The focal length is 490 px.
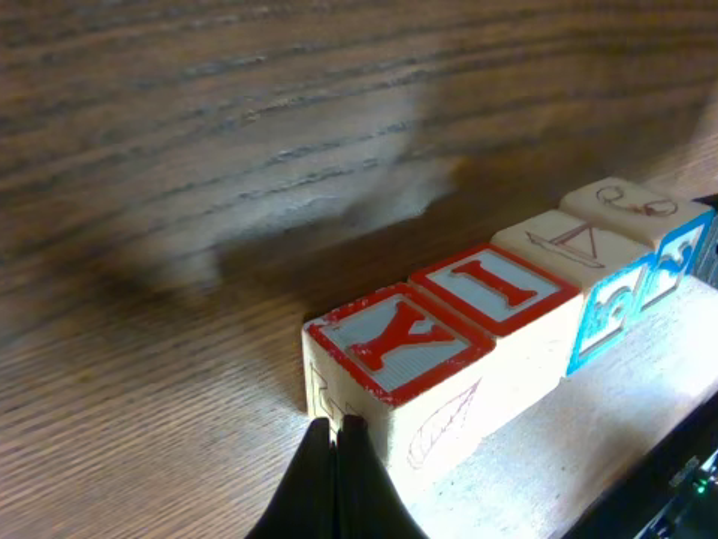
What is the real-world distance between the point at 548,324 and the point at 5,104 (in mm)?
103

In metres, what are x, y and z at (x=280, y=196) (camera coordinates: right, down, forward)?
(-0.015, -0.013, 0.089)

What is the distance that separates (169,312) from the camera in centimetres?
8.5

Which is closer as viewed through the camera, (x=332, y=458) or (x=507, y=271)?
(x=332, y=458)

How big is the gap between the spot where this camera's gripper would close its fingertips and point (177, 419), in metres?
0.03

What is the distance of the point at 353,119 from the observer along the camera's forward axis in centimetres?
9.2

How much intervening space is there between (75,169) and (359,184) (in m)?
0.05

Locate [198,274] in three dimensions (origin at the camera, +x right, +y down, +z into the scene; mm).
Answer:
(-29, 1, 85)

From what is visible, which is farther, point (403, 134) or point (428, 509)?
point (428, 509)

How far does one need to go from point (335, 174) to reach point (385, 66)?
0.072ft

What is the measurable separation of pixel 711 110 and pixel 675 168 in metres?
0.02

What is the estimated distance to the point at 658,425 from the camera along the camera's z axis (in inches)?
14.64

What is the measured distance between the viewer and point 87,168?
2.66 inches

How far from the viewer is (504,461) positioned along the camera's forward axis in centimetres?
21.5

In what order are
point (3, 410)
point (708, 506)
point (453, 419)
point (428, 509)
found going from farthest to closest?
point (708, 506)
point (428, 509)
point (453, 419)
point (3, 410)

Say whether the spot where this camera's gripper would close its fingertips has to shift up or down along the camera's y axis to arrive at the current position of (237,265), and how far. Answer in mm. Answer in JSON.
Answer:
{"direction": "up", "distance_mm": 35}

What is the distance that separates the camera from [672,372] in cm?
32.4

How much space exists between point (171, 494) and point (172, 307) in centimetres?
4.7

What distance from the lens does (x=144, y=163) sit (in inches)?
2.84

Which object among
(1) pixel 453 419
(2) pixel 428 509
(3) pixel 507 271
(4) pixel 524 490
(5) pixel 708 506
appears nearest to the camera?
(1) pixel 453 419

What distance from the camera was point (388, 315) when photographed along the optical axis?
0.11m

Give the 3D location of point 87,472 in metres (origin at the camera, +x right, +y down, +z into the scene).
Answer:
(-0.051, 0.038, 0.088)

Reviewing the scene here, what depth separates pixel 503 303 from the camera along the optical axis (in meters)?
0.11

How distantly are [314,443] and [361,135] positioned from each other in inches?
2.25

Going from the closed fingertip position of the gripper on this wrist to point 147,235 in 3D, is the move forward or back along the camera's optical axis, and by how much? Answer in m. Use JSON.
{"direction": "back", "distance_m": 0.018}

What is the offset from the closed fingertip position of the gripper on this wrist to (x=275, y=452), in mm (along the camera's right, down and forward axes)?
(-16, 11, 23)

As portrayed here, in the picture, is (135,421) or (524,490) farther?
(524,490)
